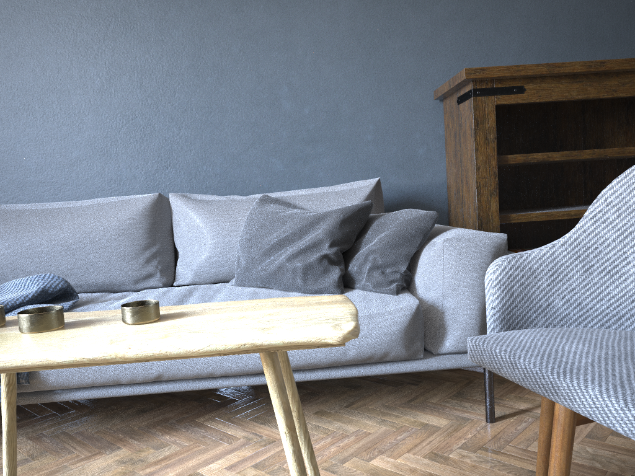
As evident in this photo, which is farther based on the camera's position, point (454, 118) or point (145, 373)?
point (454, 118)

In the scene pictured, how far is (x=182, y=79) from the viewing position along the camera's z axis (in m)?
2.44

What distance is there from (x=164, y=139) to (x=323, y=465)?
5.25ft

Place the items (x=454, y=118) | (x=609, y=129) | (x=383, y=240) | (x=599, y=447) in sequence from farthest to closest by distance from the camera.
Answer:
1. (x=609, y=129)
2. (x=454, y=118)
3. (x=383, y=240)
4. (x=599, y=447)

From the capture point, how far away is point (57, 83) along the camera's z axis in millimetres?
2419

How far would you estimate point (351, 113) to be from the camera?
2.49m

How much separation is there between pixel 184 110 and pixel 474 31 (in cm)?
135

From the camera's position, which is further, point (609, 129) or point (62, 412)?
point (609, 129)

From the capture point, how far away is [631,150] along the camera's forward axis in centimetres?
216

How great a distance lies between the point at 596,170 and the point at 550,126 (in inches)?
11.5

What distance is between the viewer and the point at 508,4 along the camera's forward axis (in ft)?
8.11

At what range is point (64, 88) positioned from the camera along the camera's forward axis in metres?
2.42

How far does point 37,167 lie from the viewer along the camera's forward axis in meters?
2.45

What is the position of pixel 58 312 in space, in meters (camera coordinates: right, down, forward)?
(-0.44, 0.11, 0.93)

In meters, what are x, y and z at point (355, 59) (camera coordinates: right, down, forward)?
(0.17, -0.84, 2.47)

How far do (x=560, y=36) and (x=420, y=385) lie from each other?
169cm

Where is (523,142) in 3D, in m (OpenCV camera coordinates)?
(0.93, -0.47, 2.49)

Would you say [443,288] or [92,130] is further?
[92,130]

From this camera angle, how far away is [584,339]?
3.65ft

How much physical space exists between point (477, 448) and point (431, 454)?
0.44ft

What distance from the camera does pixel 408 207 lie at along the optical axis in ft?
8.32

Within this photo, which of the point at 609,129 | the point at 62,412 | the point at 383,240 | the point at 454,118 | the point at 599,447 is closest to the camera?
the point at 599,447

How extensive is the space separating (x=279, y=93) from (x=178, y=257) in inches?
34.2
